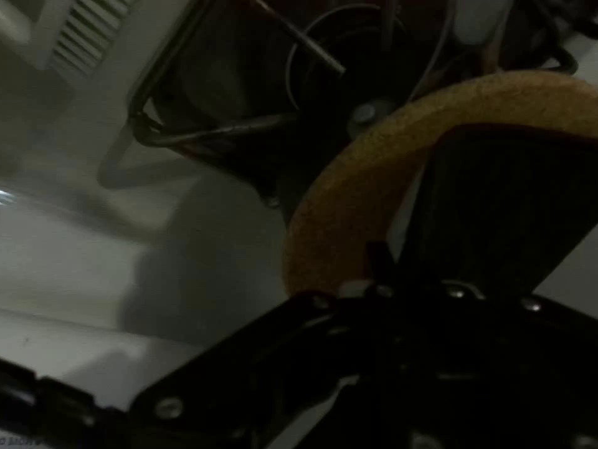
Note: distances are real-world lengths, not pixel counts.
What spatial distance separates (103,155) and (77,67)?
3.04 inches

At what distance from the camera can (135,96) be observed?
28.0 centimetres

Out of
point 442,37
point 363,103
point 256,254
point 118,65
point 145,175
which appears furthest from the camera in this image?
point 256,254

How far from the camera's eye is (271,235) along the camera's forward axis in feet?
1.30

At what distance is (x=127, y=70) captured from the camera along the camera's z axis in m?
0.27

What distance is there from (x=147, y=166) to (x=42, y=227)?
0.08m

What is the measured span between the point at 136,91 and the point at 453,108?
193mm

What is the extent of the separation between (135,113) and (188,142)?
0.130 feet

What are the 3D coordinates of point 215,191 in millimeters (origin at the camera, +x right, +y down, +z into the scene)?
(-64, -25, 351)

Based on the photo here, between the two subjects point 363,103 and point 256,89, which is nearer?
point 363,103

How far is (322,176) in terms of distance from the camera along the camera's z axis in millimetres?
193

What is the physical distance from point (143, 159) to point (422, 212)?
0.22 metres

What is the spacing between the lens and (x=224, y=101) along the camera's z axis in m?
0.30

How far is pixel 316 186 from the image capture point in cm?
19.5

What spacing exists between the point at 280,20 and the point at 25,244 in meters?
0.21

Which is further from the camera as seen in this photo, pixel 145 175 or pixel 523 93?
pixel 145 175

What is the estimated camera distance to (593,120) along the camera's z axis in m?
0.19

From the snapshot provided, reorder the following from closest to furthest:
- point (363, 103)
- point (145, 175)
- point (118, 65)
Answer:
point (363, 103)
point (118, 65)
point (145, 175)

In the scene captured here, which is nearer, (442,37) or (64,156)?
(442,37)

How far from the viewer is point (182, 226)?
358 mm

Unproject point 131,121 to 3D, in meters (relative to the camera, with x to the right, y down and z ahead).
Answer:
(-0.105, -0.065, 0.291)

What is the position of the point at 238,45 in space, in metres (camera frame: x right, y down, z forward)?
(-0.036, -0.109, 0.279)

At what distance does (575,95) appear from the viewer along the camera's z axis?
7.02 inches
